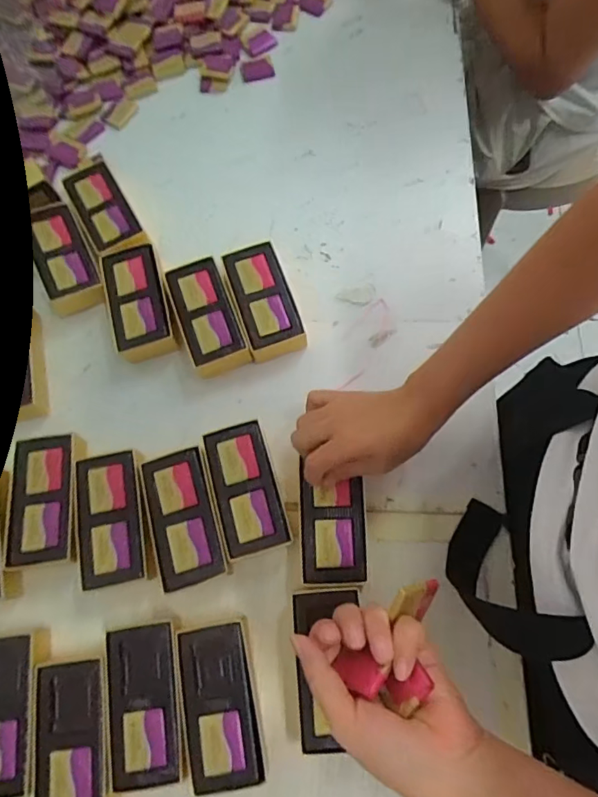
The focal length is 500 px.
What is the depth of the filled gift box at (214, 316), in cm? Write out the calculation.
Edge pixels: (186, 264), (226, 372)
Physical size ≈ 11.7 cm
Size in the image = √((226 − 186)² + (372 − 264)²) = 115 px
Depth = focal length × physical size / size in the image = 500 × 11.7 / 115 = 50.9 cm
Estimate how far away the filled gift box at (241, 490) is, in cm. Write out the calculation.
Edge pixels: (227, 427), (261, 551)
Physical size ≈ 11.5 cm
Size in the image = √((261 − 227)² + (551 − 427)²) = 129 px
Depth = focal length × physical size / size in the image = 500 × 11.5 / 129 = 44.6 cm
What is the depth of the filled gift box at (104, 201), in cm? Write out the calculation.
Edge pixels: (82, 167), (122, 246)
Physical size ≈ 9.7 cm
Size in the image = √((122 − 82)² + (246 − 167)²) = 89 px
Depth = focal length × physical size / size in the image = 500 × 9.7 / 89 = 54.5 cm
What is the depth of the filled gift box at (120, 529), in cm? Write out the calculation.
Edge pixels: (99, 455), (120, 584)
Physical size ≈ 11.6 cm
Size in the image = √((120 − 99)² + (584 − 455)²) = 131 px
Depth = focal length × physical size / size in the image = 500 × 11.6 / 131 = 44.3 cm
